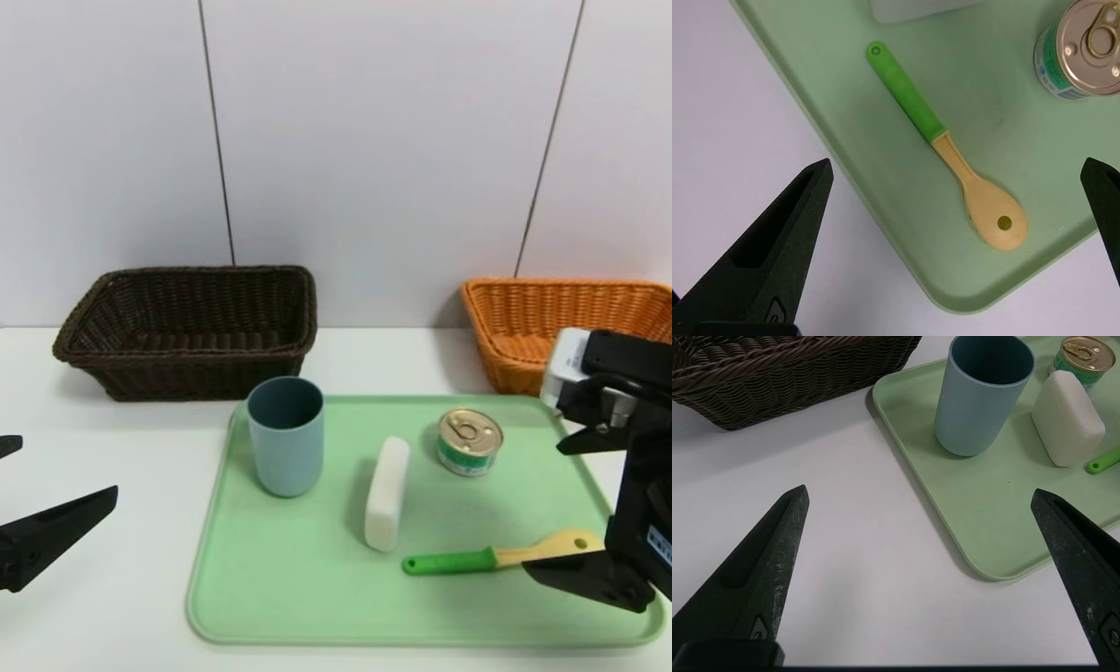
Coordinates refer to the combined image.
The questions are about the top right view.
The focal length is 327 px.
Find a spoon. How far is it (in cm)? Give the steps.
Position in the image: (950, 150)
Endpoints: (866, 53), (1019, 245)
Size in the image = √((1019 - 866)² + (245 - 53)²) = 246 px
Real size ≈ 16.8 cm
Distance from the camera = focal length · real size / size in the image = 327 · 16.8 / 246 = 22.3 cm
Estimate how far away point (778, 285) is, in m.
0.076
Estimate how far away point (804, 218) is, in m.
0.093
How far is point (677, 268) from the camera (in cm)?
21.8
